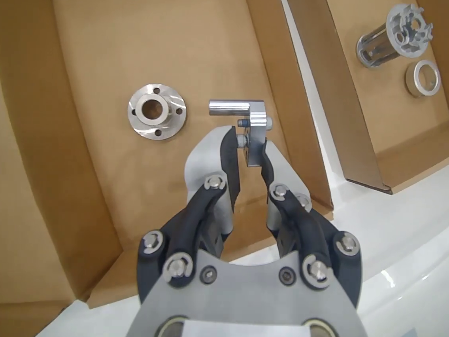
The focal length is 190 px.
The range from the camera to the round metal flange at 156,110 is 20 centimeters.
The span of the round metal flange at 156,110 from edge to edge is 6 centimeters.
